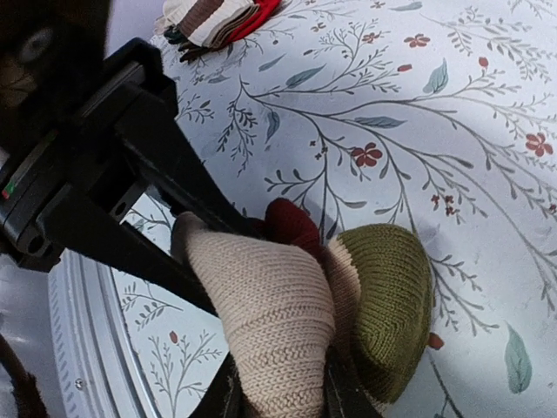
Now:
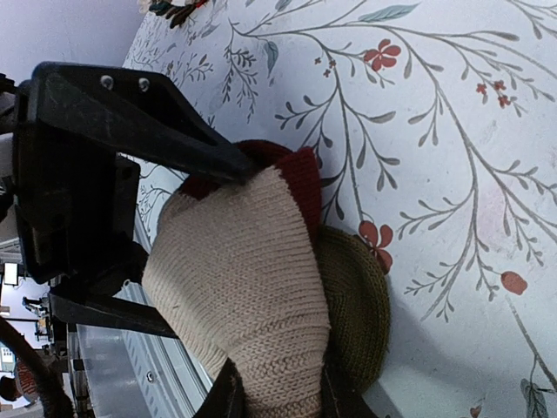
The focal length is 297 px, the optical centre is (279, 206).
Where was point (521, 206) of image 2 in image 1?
[447, 288]
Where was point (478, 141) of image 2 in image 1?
[424, 236]
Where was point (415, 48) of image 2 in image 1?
[393, 156]
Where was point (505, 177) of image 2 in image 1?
[438, 265]
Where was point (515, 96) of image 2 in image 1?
[459, 209]
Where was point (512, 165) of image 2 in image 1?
[445, 258]
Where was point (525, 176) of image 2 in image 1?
[453, 267]
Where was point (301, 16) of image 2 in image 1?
[307, 100]
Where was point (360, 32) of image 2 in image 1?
[353, 131]
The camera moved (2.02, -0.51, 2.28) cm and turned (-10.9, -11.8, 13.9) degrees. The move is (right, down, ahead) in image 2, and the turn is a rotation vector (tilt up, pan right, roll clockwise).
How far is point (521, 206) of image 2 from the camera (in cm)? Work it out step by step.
Same point in image 1: (447, 288)
Lens distortion: too large to triangulate
Depth ≈ 6.3 cm
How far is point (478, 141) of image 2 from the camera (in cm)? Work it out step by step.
Same point in image 1: (424, 236)
Lens distortion: too large to triangulate
Depth ≈ 7.4 cm
